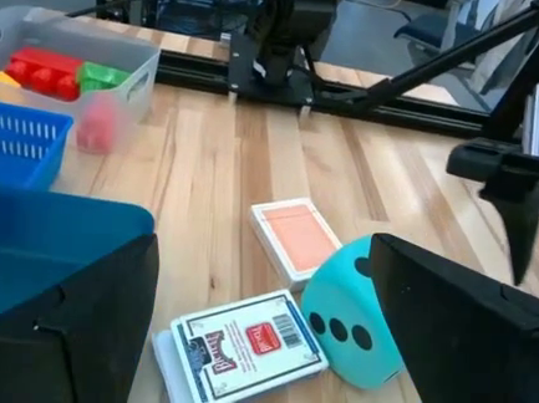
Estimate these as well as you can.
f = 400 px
Input: If this photo were rotated 90 degrees counterclockwise, would the card @ (247,342) be below or above the cyan dotted die @ (340,307)?
1) above
2) below
Output: 2
Input: To put a marker next to the cyan dotted die @ (340,307) on the side farthest from the card @ (247,342), should it go on the right or left of the cyan dotted die @ (340,307) in the photo?
1) left
2) right
Output: 2
